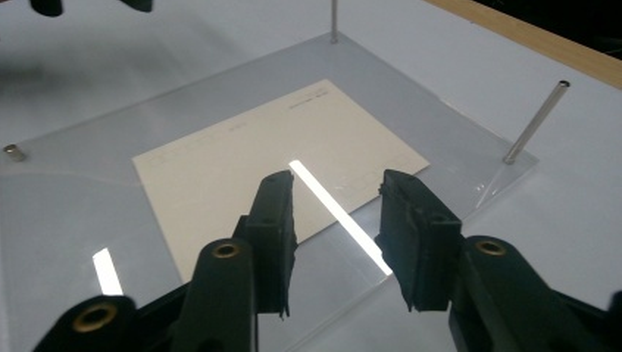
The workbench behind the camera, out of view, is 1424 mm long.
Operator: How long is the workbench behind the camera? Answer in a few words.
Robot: 1424 mm
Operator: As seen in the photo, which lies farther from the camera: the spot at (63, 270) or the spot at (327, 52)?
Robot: spot at (327, 52)
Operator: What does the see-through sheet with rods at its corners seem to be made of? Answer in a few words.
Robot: Clear plastic
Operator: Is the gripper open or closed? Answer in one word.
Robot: Open
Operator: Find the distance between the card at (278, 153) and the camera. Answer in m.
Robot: 0.248
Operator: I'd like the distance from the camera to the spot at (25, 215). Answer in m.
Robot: 0.214
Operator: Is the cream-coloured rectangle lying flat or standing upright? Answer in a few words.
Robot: Lying flat
